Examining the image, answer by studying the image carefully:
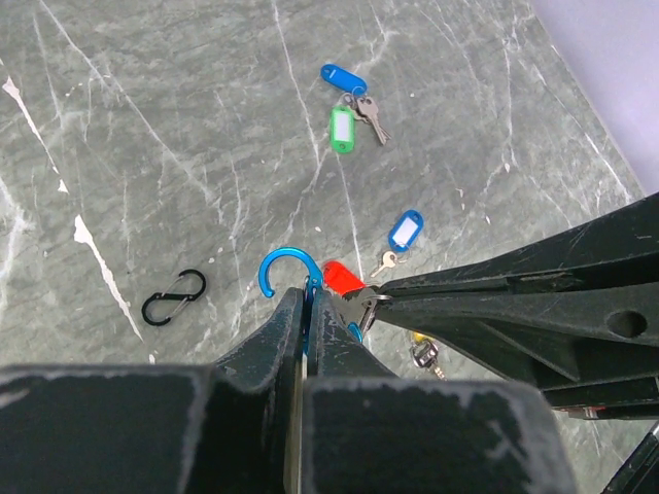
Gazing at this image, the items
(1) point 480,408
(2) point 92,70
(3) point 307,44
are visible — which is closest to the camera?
(1) point 480,408

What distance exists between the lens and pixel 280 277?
12.92 inches

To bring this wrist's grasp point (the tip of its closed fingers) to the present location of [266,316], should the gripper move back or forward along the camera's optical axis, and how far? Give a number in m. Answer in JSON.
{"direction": "forward", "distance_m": 0.167}

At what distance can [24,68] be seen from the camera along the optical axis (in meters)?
0.301

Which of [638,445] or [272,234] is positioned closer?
[272,234]

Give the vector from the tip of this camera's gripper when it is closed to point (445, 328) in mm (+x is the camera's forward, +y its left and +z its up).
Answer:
(10, -45, -12)

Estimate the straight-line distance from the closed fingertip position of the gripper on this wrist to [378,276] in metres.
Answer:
0.214

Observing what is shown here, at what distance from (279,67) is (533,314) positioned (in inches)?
13.14

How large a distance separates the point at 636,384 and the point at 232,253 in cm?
26.1

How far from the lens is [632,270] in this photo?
12.6cm

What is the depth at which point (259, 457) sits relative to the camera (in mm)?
61

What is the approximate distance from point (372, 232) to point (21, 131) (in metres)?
0.283

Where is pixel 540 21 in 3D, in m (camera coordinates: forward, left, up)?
(0.542, -0.288, 0.311)

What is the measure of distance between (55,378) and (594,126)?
0.640 metres

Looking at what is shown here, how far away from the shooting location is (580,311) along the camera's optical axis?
125mm

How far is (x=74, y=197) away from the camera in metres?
0.291

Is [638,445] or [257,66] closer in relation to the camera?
[257,66]

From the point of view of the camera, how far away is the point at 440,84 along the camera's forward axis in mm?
445

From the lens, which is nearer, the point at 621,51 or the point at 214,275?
the point at 214,275

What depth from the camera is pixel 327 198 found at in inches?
14.23

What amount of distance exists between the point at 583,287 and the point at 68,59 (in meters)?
0.378

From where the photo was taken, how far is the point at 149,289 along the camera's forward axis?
11.51 inches

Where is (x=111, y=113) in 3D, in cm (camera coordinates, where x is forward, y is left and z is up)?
(31.4, 17.1, 10.7)

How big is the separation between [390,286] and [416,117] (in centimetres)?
31.2

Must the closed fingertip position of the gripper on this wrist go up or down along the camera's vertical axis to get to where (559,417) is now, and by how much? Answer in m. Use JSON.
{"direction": "down", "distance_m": 0.144}

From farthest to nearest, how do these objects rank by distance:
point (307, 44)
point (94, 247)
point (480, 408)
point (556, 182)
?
point (556, 182) → point (307, 44) → point (94, 247) → point (480, 408)

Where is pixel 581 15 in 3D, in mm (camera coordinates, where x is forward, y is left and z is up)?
(552, -350, 324)
